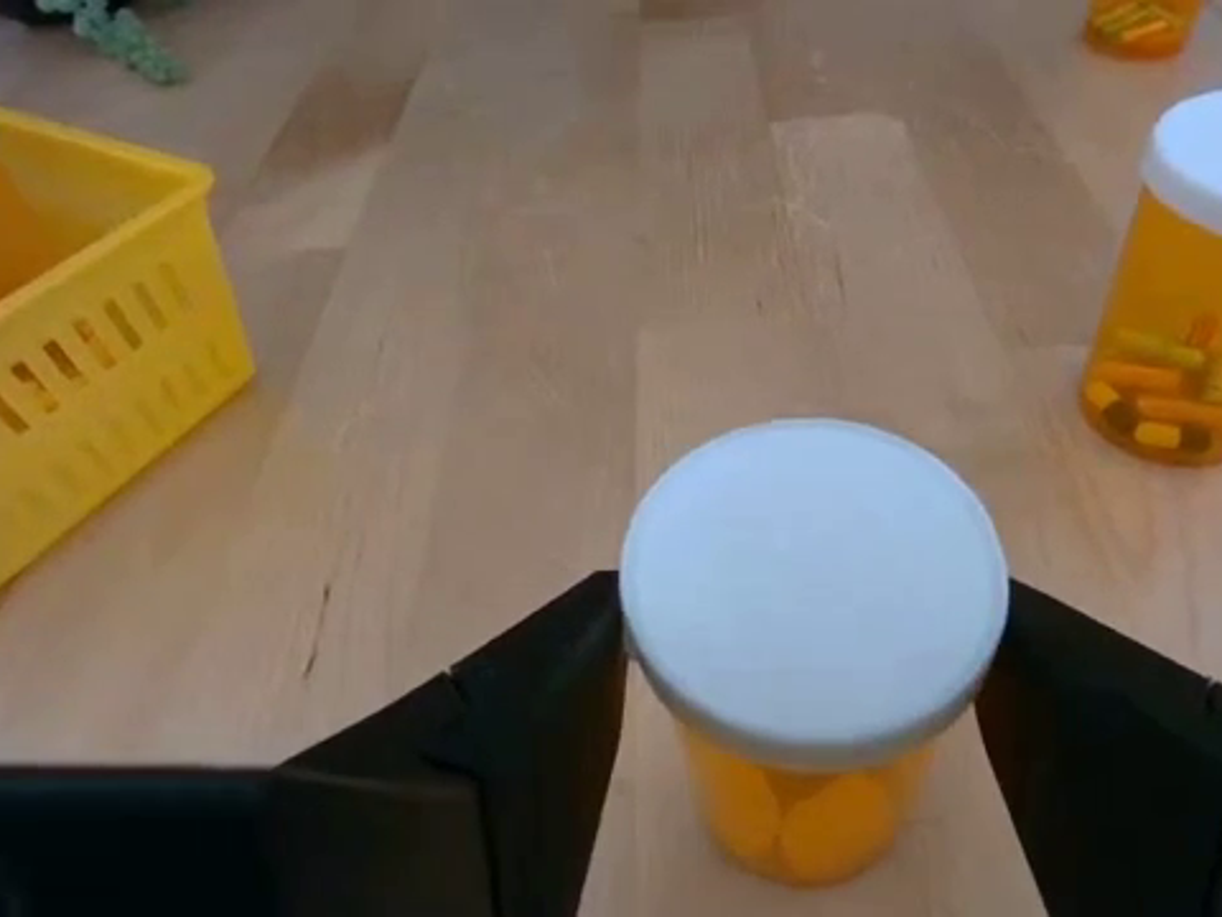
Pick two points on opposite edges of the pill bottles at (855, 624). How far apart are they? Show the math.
Real span ≈ 4.0 cm
Edges: (671, 708), (1003, 558)
Span in pixels = √((1003 − 671)² + (708 − 558)²) = 364 px
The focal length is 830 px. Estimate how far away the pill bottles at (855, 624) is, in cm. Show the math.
Distance from the camera = focal length × real span / span in pixels = 830 × 4.0 / 364 = 9.1 cm
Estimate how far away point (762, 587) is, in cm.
9.3
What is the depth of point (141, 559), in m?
0.18
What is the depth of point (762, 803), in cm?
10.2
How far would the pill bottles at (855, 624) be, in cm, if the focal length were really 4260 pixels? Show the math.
Distance from the camera = focal length × real span / span in pixels = 4260 × 4.0 / 364 = 46.8 cm
